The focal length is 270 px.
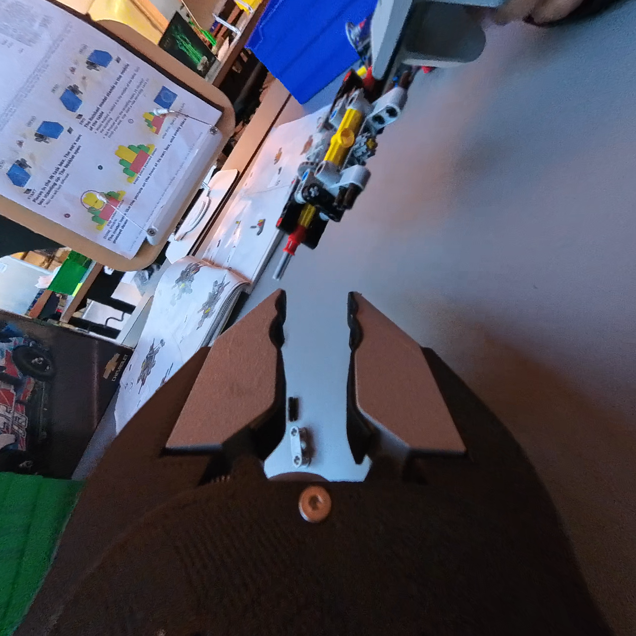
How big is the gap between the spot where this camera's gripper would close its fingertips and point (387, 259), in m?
0.065

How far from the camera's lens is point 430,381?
80mm

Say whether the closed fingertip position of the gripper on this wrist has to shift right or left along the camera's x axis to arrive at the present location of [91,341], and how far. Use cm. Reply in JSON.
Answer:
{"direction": "left", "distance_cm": 35.7}

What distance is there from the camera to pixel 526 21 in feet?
0.592

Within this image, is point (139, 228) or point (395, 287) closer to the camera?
point (395, 287)

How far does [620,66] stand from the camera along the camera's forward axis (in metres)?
0.138

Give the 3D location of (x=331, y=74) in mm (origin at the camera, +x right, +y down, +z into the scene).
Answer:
(19, -347, 380)

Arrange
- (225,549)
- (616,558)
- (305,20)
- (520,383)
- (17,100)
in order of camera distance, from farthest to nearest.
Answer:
(17,100), (305,20), (520,383), (616,558), (225,549)

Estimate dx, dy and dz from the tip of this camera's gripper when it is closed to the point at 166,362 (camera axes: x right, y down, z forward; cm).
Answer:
(-19.6, 7.3, 19.3)

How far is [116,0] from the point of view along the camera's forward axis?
4996 millimetres

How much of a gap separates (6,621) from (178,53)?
7.138ft

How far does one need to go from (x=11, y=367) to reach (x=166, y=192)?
32.5cm

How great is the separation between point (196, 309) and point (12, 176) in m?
0.333

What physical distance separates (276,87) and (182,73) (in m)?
0.235

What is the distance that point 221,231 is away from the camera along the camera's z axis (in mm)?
414

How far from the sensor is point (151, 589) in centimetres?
4.0

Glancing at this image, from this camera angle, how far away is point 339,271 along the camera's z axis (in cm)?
21.4

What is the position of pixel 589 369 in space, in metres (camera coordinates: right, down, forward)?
(0.103, 0.020, 0.101)

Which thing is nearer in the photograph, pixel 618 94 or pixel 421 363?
pixel 421 363

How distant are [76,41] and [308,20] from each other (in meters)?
0.352

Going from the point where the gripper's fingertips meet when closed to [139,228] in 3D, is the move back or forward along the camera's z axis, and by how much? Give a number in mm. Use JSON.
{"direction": "forward", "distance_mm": 257}

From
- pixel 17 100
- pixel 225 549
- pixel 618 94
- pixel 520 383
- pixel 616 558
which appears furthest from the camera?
pixel 17 100

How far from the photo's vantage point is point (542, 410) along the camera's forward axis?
0.345 ft

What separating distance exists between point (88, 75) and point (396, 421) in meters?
0.620

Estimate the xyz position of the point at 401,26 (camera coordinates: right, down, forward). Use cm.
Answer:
(4.0, -13.8, 12.6)

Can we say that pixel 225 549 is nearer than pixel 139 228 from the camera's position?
Yes

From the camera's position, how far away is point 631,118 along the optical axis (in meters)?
0.125
